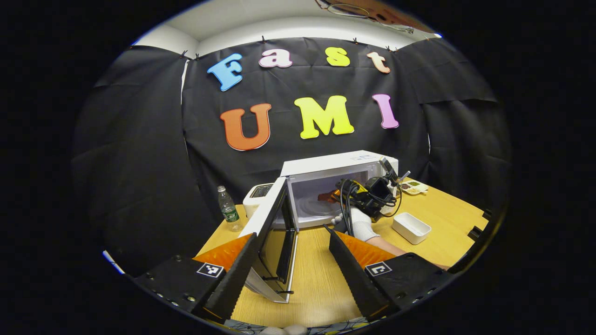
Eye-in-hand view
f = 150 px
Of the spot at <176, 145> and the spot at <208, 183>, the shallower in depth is the spot at <176, 145>.
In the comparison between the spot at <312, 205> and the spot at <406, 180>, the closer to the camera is the spot at <312, 205>.
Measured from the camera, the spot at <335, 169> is 0.42 m away.
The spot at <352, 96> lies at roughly 0.80 m from the camera.
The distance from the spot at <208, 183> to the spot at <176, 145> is 0.32 m.
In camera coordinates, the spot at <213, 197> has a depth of 0.77 m.
